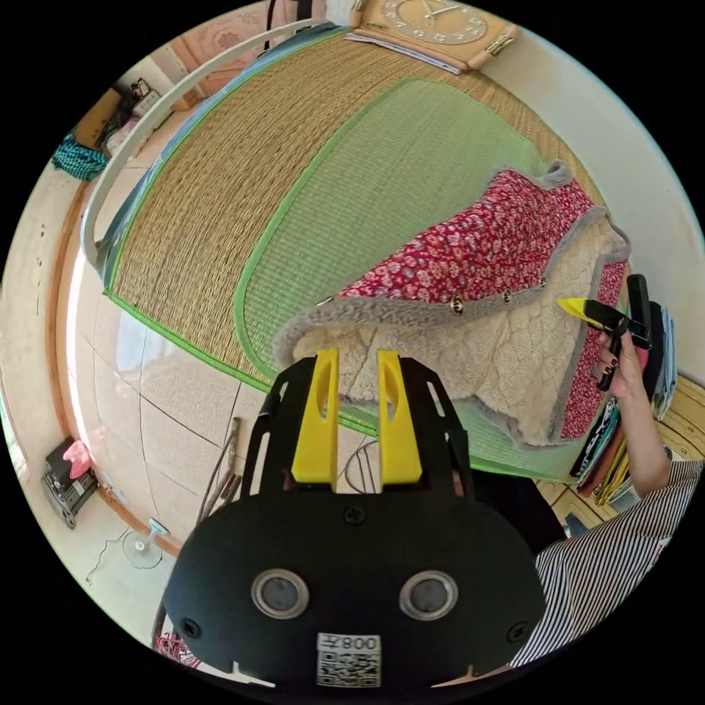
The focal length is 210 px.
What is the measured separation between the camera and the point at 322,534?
0.04 meters

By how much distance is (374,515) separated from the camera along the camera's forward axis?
0.152ft

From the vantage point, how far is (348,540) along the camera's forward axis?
0.133ft

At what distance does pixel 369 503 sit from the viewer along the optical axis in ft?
0.16

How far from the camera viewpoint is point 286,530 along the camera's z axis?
0.138ft

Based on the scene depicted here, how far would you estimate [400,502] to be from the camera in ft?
0.16

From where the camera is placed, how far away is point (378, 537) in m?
0.04

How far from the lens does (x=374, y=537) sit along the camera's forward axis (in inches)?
1.64
